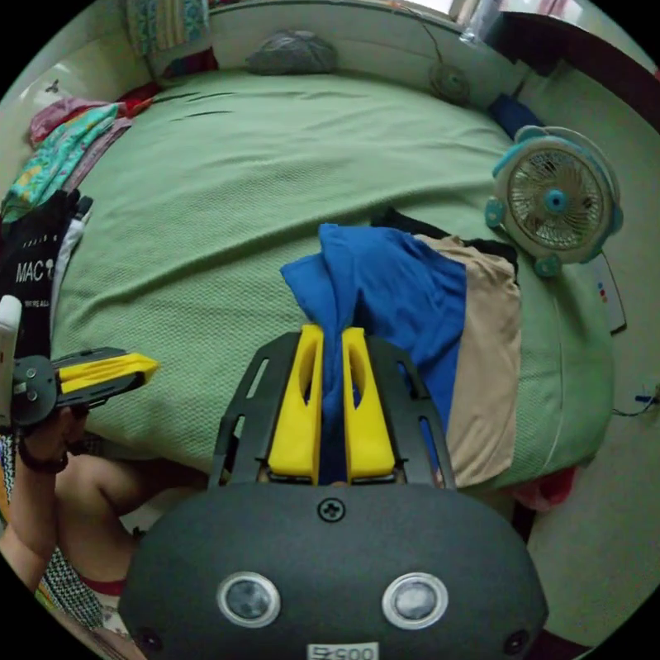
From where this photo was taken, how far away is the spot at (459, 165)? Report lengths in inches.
approx. 20.3 inches
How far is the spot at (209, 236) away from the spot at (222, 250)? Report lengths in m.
approx. 0.058 meters
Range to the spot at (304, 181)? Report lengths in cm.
approx. 42.6 centimeters
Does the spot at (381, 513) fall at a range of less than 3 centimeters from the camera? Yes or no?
no
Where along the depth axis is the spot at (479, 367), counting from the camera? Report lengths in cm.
approx. 30.9 centimeters
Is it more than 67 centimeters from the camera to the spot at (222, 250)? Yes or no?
no
